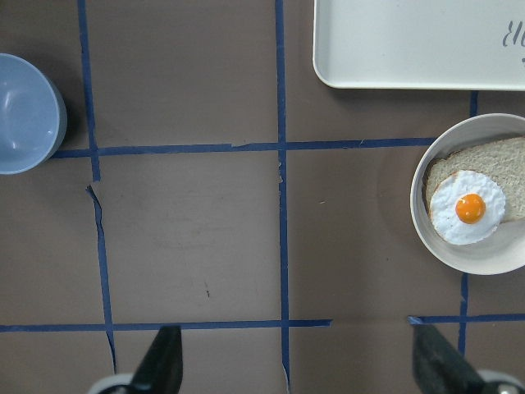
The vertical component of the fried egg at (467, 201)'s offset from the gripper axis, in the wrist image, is 2cm up.
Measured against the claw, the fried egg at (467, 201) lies right.
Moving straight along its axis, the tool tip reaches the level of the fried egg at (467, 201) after 30cm.
